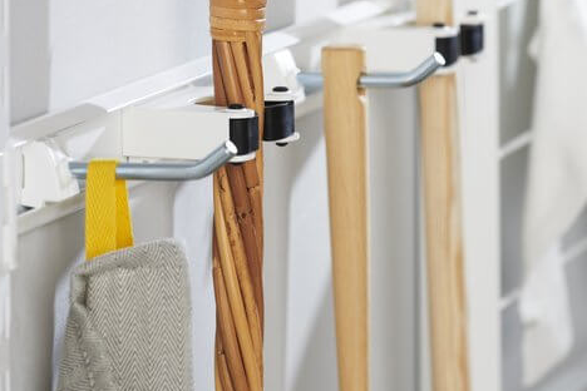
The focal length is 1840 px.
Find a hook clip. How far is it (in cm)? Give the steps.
Location: (167, 167)
Edge pixels: (73, 176), (236, 154)
Span in pixels = sqrt((236 - 73)^2 + (176 - 154)^2) = 164 px
Actual span: about 8.0 cm
Distance = focal length * actual span / span in pixels = 1840 * 8.0 / 164 = 89.8 cm
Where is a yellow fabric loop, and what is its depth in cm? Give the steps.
Location: (105, 209)
Edge pixels: (103, 161), (108, 251)
Span in pixels = sqrt((108 - 103)^2 + (251 - 161)^2) = 90 px
Actual span: about 4.4 cm
Distance = focal length * actual span / span in pixels = 1840 * 4.4 / 90 = 90.0 cm
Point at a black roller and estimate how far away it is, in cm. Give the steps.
Location: (279, 120)
Edge pixels: (272, 140), (285, 100)
Span in pixels = sqrt((285 - 272)^2 + (140 - 100)^2) = 42 px
Actual span: about 2.3 cm
Distance = focal length * actual span / span in pixels = 1840 * 2.3 / 42 = 100.8 cm
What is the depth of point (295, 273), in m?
1.19
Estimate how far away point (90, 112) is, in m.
0.93
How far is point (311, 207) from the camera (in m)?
1.21
